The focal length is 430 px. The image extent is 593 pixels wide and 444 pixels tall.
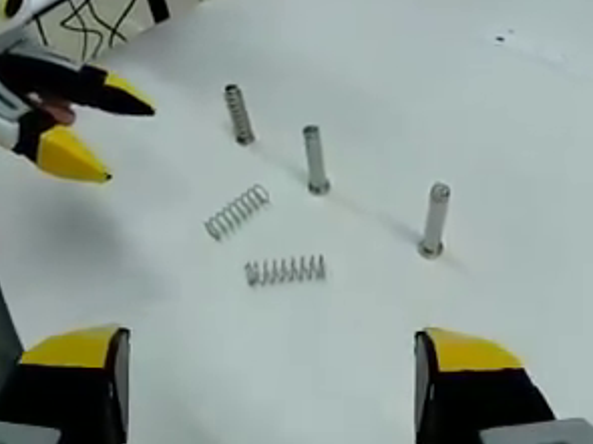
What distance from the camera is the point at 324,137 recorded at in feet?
1.230

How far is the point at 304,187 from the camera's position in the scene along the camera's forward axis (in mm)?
337

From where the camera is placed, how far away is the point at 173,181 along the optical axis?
362mm

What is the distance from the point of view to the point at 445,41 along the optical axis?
18.32 inches

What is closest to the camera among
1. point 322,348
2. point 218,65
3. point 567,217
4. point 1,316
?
point 322,348

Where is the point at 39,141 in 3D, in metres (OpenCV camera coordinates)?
(-0.155, -0.044, 0.220)

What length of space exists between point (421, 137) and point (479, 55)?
0.174m

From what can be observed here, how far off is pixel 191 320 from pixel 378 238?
139 mm

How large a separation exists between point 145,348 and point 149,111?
7.21 inches

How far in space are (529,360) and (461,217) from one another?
0.387ft

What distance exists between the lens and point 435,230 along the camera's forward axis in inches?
10.28

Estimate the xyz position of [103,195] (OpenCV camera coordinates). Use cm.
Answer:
(-17.7, -2.0, 36.3)

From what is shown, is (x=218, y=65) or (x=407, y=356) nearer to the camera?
(x=407, y=356)

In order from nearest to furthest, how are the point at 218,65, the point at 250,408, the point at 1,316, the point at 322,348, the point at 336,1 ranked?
the point at 250,408, the point at 322,348, the point at 1,316, the point at 218,65, the point at 336,1

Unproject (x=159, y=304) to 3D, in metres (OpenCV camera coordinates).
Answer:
(-0.093, 0.059, 0.282)

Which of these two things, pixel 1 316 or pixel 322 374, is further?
pixel 1 316

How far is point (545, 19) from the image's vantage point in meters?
0.484

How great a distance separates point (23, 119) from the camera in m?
0.217

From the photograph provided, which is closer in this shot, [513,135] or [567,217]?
[567,217]

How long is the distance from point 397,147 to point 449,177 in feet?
0.183

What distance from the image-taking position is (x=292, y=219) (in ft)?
1.043

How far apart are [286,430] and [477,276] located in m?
0.153

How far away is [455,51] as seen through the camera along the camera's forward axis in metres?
0.447
